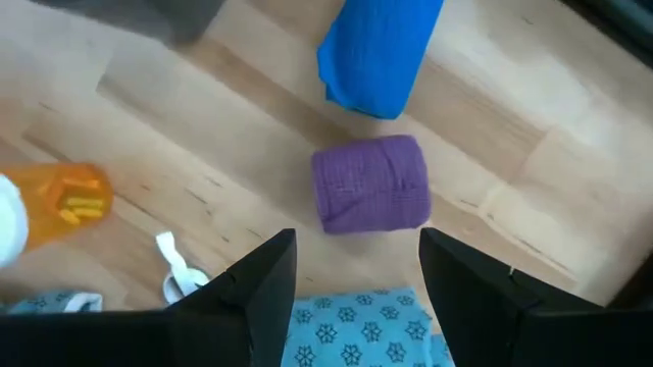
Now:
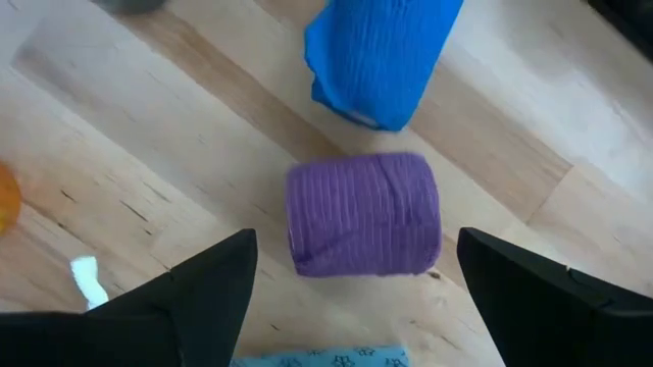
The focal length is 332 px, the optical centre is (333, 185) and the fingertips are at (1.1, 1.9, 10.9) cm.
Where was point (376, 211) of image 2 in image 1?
[380, 182]
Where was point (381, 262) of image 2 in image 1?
[385, 220]
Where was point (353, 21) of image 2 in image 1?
[353, 39]
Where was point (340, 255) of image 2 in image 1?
[355, 216]
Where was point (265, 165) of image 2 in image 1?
[293, 152]
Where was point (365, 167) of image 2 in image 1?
[370, 149]
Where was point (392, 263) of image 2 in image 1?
[394, 221]
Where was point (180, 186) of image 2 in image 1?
[228, 174]
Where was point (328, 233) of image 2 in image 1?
[345, 200]
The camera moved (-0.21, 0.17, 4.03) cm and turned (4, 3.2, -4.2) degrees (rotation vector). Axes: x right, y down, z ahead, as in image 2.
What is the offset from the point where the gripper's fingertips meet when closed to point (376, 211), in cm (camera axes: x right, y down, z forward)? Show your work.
Match in image 1: (380, 182)
Lens distortion: small, but the shift is too small to rely on once the turn is undone
Depth by eye: about 11.1 cm
Right of the camera = (x - centre x) * depth / focal length = (376 - 333) * 11.1 / 332 = 1.4 cm
Down from the camera = (y - centre y) * depth / focal length = (211 - 185) * 11.1 / 332 = 0.9 cm
Offset = (right, down, depth) - fingertips = (1.4, 0.9, 11.1) - (1.1, 1.9, 10.9) = (0.3, -1.0, 0.2) cm
Between the fingers? maybe
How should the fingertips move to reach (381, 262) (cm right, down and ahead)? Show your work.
Match in image 1: (385, 220)
Lens distortion: small
With the camera's turn undone = (385, 220) rotated by (-4, -3.2, 4.2) degrees = (363, 246)
Shift in x = 363 - 381 = -18 px
Pixels from centre = 363 - 333 = 30 px
Depth = (focal length * move right - pixels from centre * move ahead) / shift = (332 * (-0.21) - 30 * 4.03) / (-18) = (-69.72 - 120.9) / (-18) = -190.62 / (-18) = 10.6 cm
Right of the camera = (x - centre x) * depth / focal length = (381 - 333) * 10.6 / 332 = 1.5 cm
Down from the camera = (y - centre y) * depth / focal length = (262 - 185) * 10.6 / 332 = 2.5 cm
Offset = (right, down, depth) - fingertips = (1.5, 2.5, 10.6) - (1.1, 1.9, 10.9) = (0.4, 0.6, -0.3) cm
Between the fingers? yes
